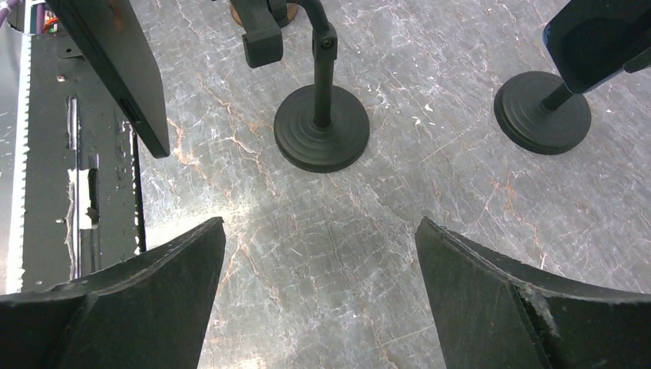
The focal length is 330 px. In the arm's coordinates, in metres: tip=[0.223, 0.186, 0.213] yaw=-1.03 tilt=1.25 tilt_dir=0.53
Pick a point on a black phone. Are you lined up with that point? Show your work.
Black phone: pixel (597, 34)
Spot straight below the gripper: (312, 272)
Error right in the image ≈ 0.213 m
Error up in the image ≈ 0.161 m
Image right, in the arm's axes = (cos(yaw), sin(yaw)) = (cos(-1.03), sin(-1.03)) = (0.515, -0.857)
Image up, in the arm's axes = (-sin(yaw), cos(yaw)) = (0.857, 0.515)
Move = error right × image right + error up × image up = 0.213 × (0.515, -0.857) + 0.161 × (0.857, 0.515) = (0.248, -0.100) m
New position = tip + move = (0.223, 0.186) + (0.248, -0.100) = (0.471, 0.086) m
Length of the move = √(0.248² + (-0.100)²) = 0.267 m
Lined up (within 0.02 m)? 0.267 ≥ 0.02, so no
